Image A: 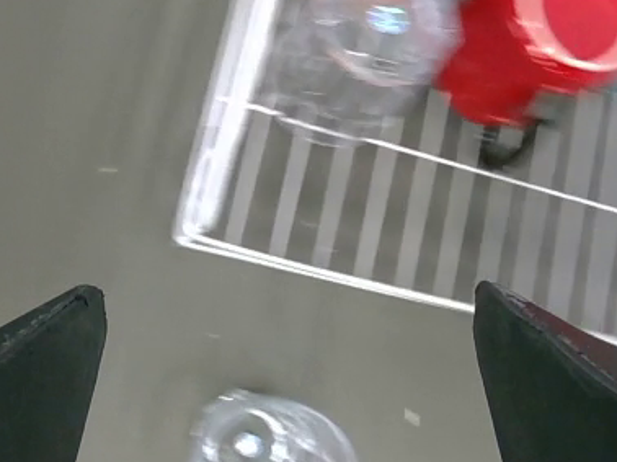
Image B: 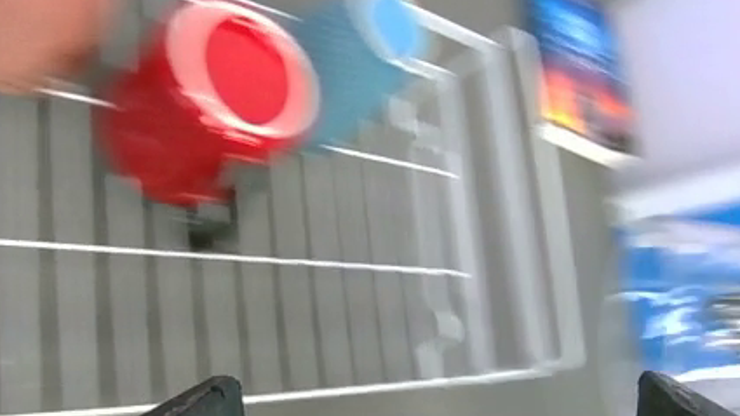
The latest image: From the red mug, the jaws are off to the right as seen in the photo.
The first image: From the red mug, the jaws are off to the left as seen in the photo.
